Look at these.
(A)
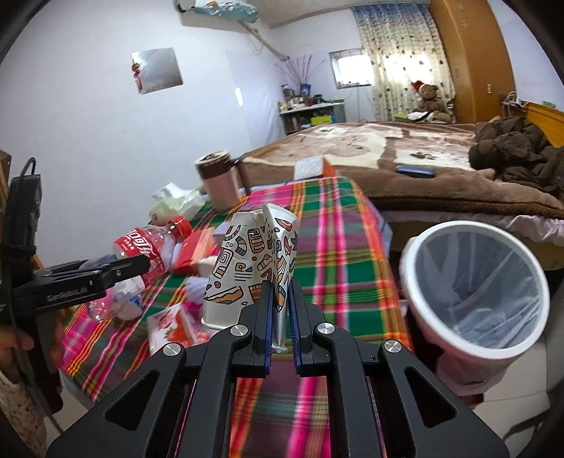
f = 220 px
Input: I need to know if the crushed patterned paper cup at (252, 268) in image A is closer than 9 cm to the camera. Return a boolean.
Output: False
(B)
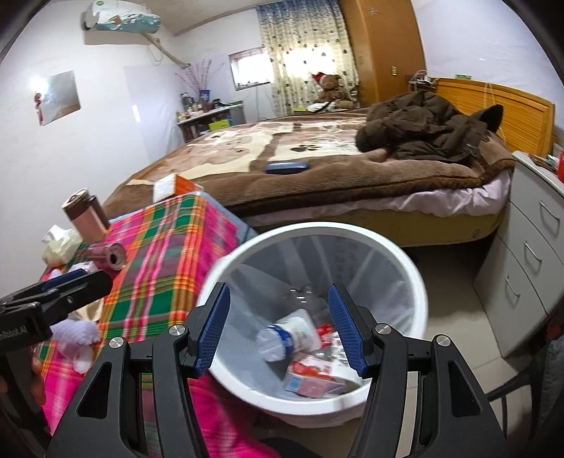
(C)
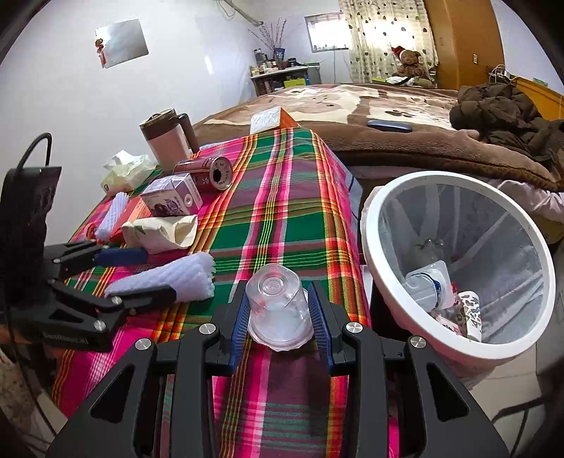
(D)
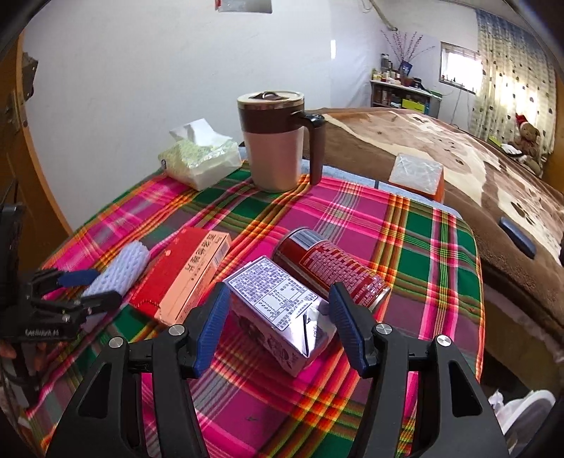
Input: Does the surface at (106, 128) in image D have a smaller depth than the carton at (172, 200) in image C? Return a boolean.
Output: False
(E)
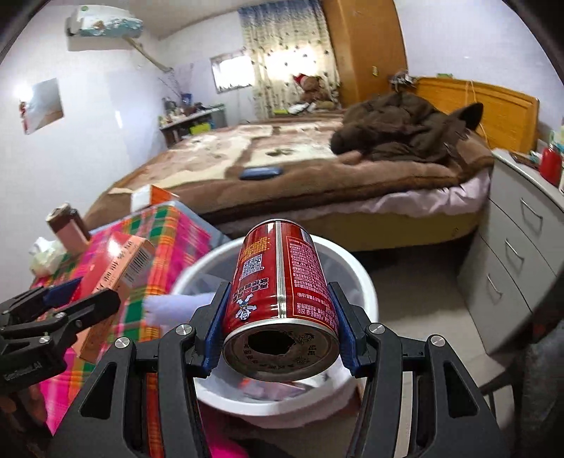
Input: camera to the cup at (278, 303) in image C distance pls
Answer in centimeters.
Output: Approximately 10.0 cm.
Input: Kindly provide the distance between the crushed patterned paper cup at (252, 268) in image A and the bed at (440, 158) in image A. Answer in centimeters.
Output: Approximately 96.8 cm.
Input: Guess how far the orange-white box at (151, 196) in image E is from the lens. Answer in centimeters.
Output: Approximately 51.0 cm.
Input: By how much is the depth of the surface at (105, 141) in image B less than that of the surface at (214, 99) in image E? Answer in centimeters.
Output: 105.6 cm.
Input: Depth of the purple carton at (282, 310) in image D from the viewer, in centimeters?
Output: Approximately 11.6 cm.
